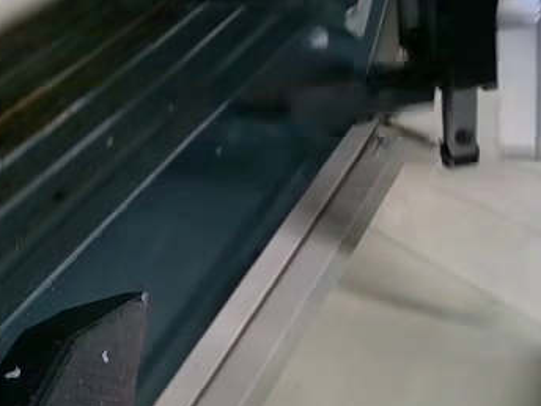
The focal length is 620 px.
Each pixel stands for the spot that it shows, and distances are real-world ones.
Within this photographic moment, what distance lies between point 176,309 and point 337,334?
2.56 inches

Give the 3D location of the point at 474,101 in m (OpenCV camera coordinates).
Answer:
(0.062, -0.031, 0.188)

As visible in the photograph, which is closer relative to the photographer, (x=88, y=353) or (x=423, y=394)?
(x=88, y=353)

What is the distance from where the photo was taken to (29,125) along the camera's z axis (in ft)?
0.606

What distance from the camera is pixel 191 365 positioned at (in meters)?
0.213

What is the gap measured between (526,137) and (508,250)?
0.149 meters

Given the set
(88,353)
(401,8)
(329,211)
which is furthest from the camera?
(329,211)

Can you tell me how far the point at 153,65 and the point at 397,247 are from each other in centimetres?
13.5

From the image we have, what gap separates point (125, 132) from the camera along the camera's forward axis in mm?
187

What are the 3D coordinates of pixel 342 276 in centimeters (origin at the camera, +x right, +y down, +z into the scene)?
(3.1, 3.1, 26.1)

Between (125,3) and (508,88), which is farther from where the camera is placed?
(125,3)

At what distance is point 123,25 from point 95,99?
0.115ft

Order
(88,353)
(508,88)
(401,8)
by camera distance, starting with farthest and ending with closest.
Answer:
1. (401,8)
2. (508,88)
3. (88,353)

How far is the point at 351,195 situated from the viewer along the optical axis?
286 millimetres

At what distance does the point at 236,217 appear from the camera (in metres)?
0.249

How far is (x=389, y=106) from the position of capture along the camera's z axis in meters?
0.224

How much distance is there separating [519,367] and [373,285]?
0.068 meters

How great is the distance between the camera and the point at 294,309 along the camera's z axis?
9.66 inches

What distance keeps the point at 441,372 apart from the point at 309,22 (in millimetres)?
141

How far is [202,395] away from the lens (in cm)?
21.2

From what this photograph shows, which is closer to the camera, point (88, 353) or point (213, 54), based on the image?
point (88, 353)

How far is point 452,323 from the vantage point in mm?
252

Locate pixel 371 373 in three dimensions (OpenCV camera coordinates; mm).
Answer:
(39, 66, 232)
